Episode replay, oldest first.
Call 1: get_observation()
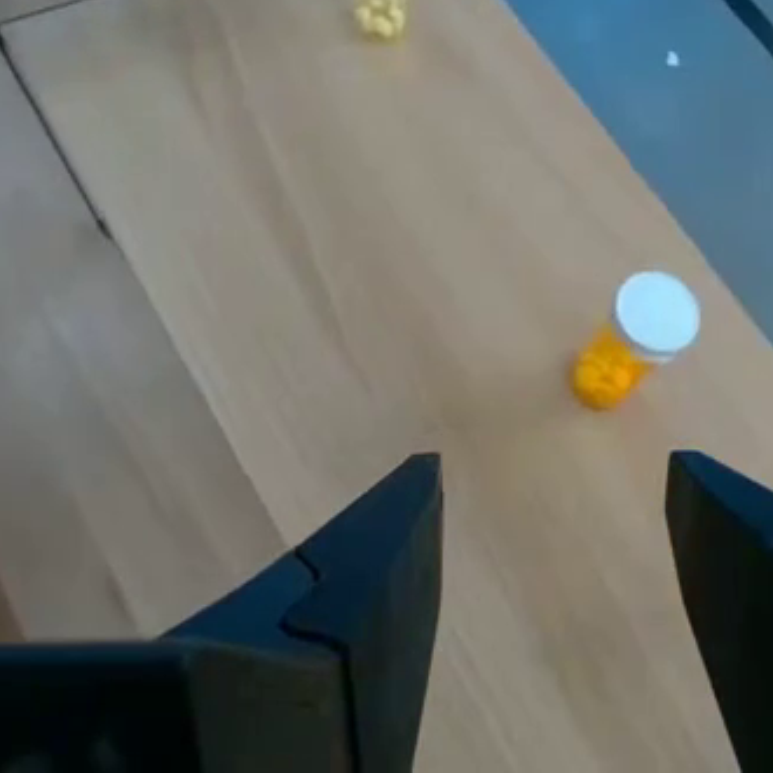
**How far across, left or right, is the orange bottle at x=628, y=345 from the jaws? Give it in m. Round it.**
0.03 right

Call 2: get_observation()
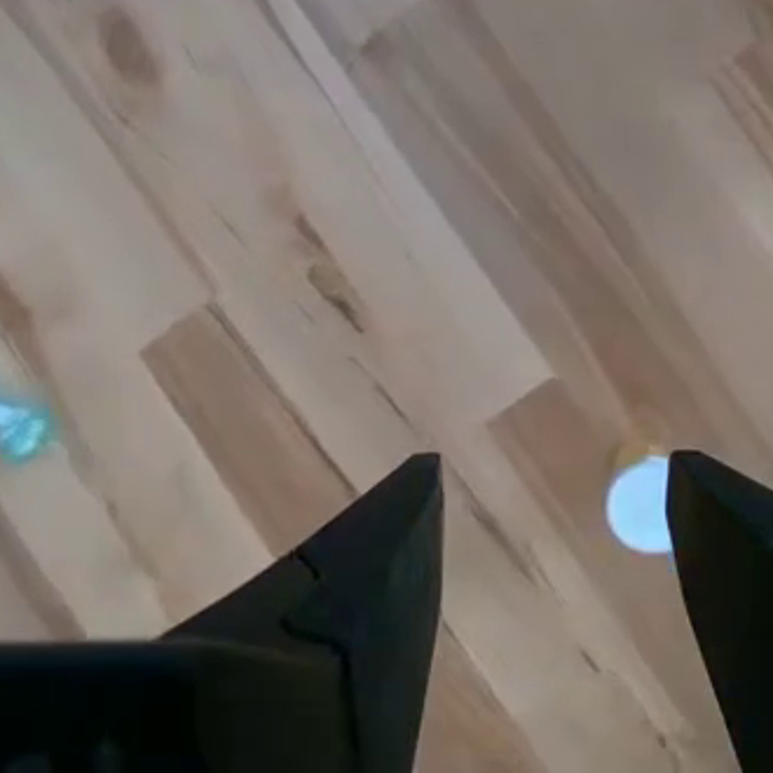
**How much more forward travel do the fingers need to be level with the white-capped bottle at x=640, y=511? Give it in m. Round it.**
0.09

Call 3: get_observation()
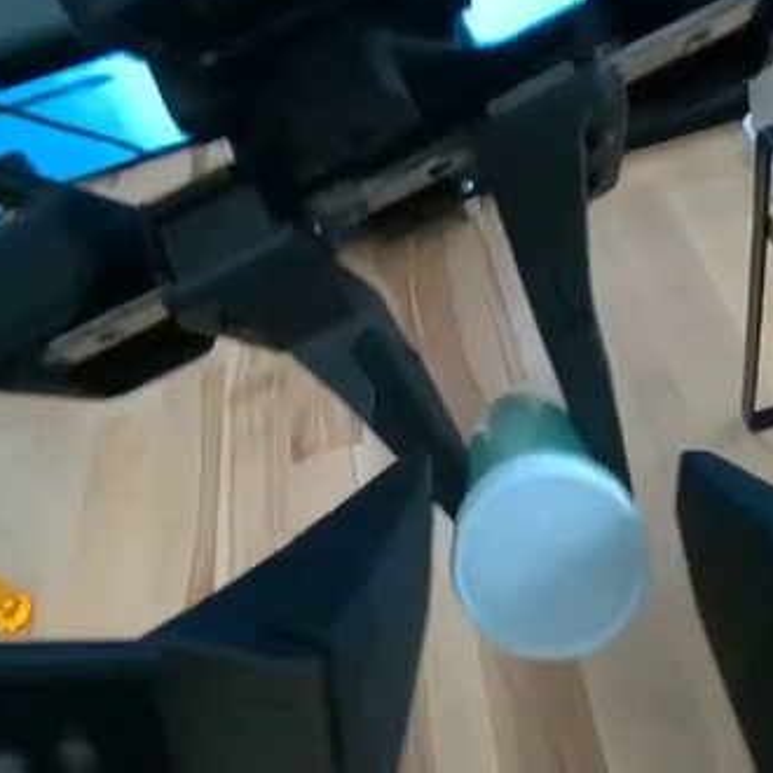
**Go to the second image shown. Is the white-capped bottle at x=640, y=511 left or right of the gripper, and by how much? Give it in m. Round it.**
0.03 right

